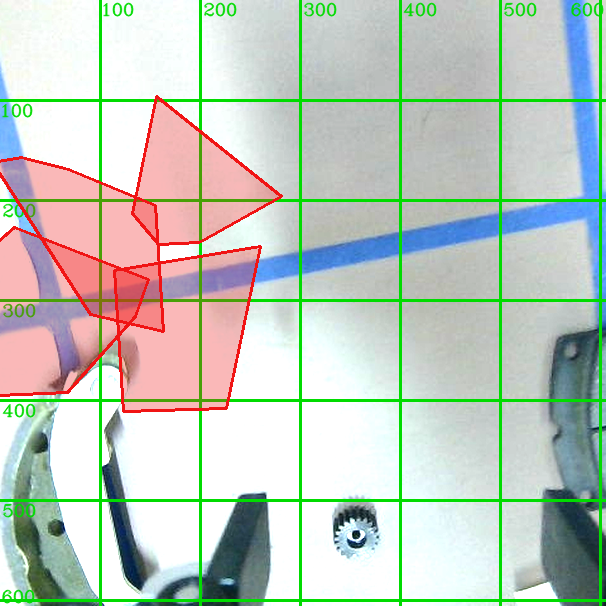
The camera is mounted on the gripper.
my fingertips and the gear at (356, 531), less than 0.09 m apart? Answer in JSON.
{"answer": false}
